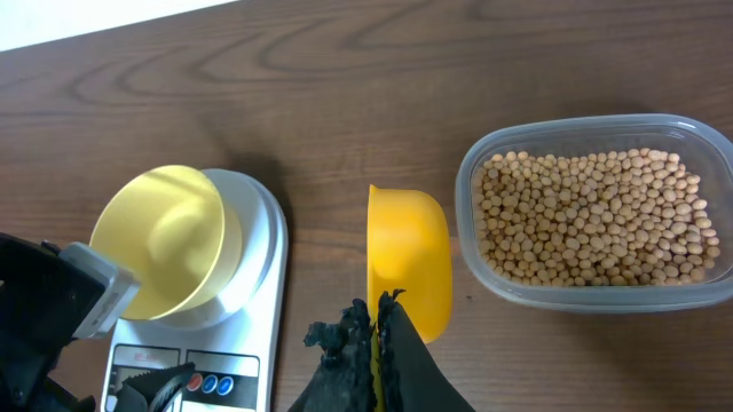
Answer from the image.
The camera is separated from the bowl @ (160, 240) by 13 inches.
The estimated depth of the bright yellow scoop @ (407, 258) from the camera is 4 inches.
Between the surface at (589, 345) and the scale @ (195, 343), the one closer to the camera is the surface at (589, 345).
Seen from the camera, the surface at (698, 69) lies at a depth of 12 inches.
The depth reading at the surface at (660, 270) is 9 inches.
